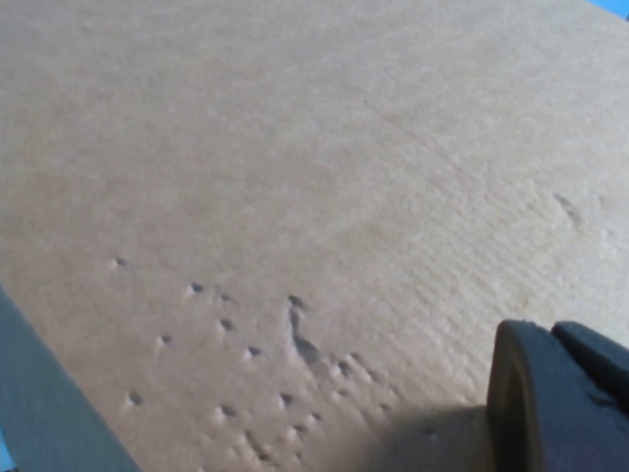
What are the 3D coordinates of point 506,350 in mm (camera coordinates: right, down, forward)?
(34, 21, 109)

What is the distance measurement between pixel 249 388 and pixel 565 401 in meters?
0.057

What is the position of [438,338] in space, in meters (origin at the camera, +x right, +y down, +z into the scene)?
(0.027, 0.022, 0.132)

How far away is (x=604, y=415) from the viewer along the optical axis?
0.084m

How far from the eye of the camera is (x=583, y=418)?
8.3cm

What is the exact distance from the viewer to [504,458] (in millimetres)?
107

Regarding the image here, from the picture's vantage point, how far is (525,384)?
0.306ft

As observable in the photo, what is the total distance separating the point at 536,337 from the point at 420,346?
0.028m

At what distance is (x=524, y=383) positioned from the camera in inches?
3.70

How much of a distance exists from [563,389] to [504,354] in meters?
0.019

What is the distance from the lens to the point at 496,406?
0.114 m

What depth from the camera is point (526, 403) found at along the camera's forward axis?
3.51 inches

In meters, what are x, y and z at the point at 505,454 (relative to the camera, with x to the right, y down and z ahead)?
(0.033, 0.038, 0.106)

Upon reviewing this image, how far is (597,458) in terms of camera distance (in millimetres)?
73

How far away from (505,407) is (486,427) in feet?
0.046

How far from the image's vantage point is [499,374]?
0.370ft

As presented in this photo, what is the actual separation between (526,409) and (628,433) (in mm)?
13
